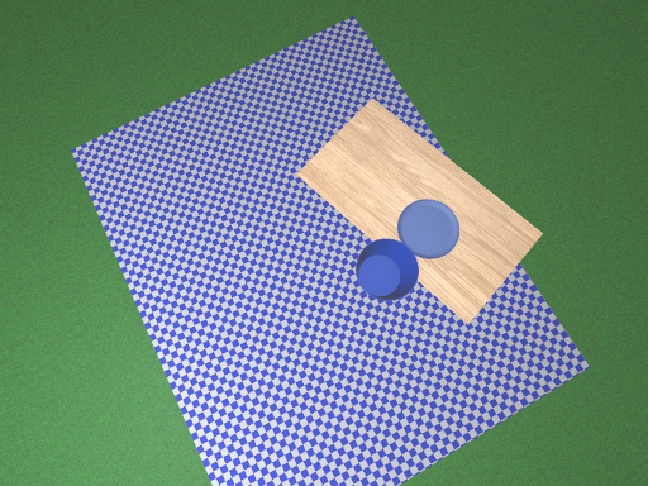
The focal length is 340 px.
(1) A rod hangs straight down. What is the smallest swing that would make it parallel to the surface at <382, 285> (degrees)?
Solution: about 90 deg
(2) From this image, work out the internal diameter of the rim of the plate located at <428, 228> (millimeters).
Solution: about 164 millimetres
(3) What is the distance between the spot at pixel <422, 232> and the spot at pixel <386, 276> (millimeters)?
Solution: about 158 millimetres
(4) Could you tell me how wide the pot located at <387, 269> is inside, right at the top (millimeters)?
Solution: about 142 millimetres
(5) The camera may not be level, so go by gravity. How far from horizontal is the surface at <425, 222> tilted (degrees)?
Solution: about 0 deg
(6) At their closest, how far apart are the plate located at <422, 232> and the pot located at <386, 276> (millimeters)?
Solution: about 40 millimetres
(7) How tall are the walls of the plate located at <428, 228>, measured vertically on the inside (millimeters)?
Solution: about 12 millimetres
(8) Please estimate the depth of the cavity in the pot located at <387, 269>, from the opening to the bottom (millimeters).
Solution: about 126 millimetres
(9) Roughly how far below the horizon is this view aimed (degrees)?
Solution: about 78 deg
